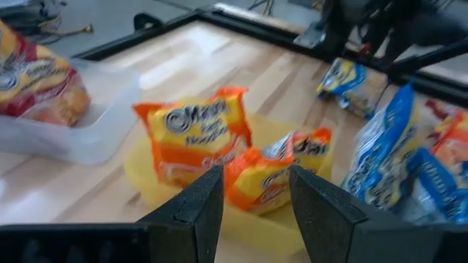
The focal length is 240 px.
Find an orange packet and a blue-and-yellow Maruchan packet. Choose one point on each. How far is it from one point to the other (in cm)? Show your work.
Orange packet: pixel (197, 128), depth ≈ 21.4 cm
Blue-and-yellow Maruchan packet: pixel (353, 82), depth ≈ 41.5 cm
Offset in the image plane ≈ 25.6 cm
Depth offset = 41.5 − 21.4 = 20.1 cm
Distance = √(offset in the image plane² + depth offset²) = √(25.6² + 20.1²) = 32.5 cm
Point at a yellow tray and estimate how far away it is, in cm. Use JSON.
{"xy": [267, 232], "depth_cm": 19.4}
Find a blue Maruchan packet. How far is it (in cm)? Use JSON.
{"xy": [377, 182], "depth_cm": 17.1}
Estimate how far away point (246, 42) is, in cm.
57.2
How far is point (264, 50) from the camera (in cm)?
55.2
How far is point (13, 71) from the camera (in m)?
0.245
